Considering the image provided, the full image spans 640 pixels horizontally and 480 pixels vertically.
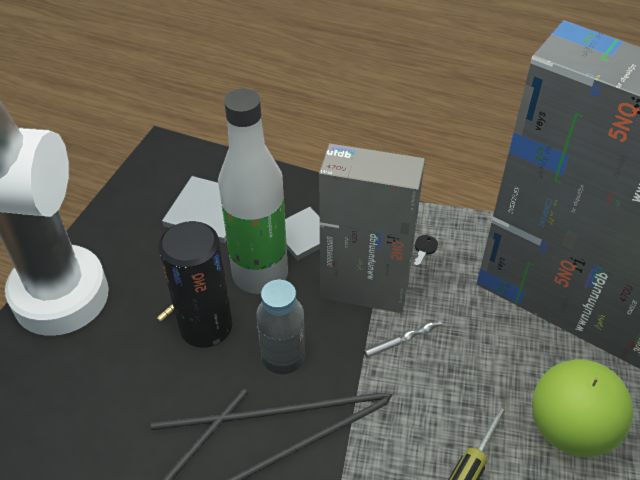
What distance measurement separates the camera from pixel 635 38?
2.512m

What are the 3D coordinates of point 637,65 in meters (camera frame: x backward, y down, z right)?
(-0.573, -0.131, 0.238)

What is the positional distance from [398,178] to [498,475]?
0.273 m

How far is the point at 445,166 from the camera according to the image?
2121 mm

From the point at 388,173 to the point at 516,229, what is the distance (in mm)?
146

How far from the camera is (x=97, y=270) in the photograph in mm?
772

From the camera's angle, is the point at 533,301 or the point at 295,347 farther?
the point at 533,301

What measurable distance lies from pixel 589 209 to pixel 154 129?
0.554m

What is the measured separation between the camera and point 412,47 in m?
2.486

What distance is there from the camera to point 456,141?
218.8 centimetres

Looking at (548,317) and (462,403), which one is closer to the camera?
(462,403)

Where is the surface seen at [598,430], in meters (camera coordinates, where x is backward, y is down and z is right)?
(-0.624, 0.156, 0.228)

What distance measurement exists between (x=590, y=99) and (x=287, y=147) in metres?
1.633

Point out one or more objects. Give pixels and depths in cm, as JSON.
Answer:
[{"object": "key", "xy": [425, 247], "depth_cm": 83.0}, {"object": "can", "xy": [196, 282], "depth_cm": 67.0}]

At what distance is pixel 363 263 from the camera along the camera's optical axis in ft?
2.399

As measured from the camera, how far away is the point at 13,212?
642mm

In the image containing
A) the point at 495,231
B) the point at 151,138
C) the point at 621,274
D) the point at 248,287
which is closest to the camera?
the point at 621,274

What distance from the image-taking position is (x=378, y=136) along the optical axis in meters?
2.203
